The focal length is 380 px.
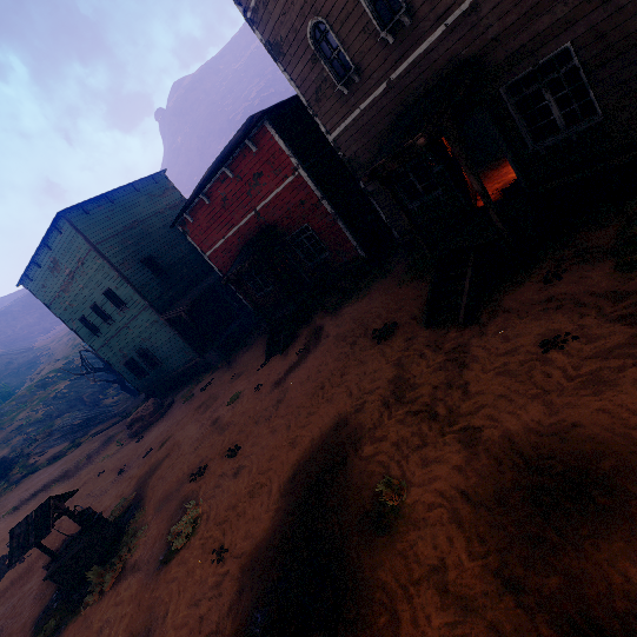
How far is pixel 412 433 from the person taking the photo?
6.57 metres

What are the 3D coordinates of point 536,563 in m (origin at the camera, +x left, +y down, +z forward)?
(-2.26, 2.55, 3.89)

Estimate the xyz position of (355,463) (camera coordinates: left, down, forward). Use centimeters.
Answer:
(-68, 270, 695)

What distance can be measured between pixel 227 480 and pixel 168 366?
1556cm

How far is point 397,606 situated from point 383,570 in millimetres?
501

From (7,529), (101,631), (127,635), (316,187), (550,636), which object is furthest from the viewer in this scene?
(7,529)

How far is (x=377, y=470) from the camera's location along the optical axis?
21.0ft

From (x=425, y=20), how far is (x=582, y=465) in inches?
348

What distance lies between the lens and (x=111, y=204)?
21403 mm

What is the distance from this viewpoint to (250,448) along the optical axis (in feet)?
33.9

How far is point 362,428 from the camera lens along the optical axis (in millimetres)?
7693

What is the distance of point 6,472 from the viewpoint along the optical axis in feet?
89.5

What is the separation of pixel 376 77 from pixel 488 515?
998cm

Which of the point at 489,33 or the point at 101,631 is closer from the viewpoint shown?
the point at 489,33

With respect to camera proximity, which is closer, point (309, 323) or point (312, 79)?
point (312, 79)

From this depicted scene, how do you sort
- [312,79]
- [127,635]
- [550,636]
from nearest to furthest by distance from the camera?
1. [550,636]
2. [127,635]
3. [312,79]

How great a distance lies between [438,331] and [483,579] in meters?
5.38

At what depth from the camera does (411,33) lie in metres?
8.43

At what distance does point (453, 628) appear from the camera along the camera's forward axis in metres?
3.89

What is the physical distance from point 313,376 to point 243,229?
8.59 meters

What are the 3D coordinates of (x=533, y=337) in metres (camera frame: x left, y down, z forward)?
(-3.73, 0.33, 6.53)

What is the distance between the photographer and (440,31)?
7997 millimetres

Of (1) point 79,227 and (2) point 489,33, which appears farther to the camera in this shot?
(1) point 79,227
